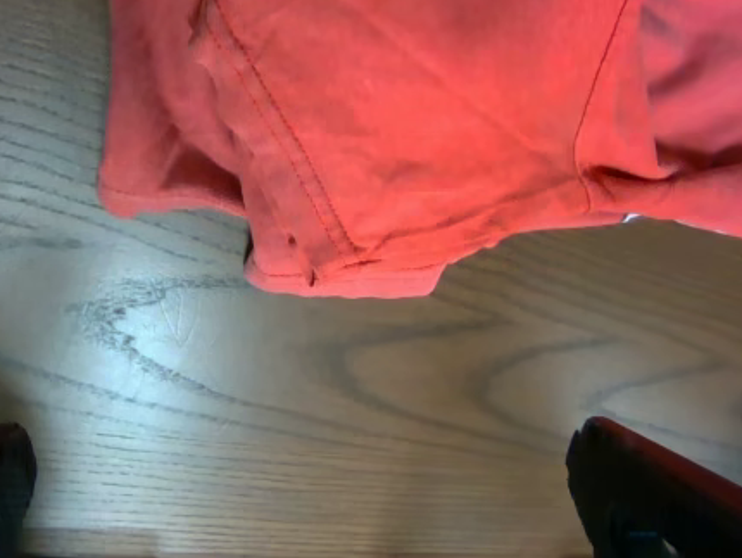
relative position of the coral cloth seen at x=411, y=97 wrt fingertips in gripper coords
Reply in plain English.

3.8 cm right, 3.5 cm up and 12.7 cm forward, gripper frame.

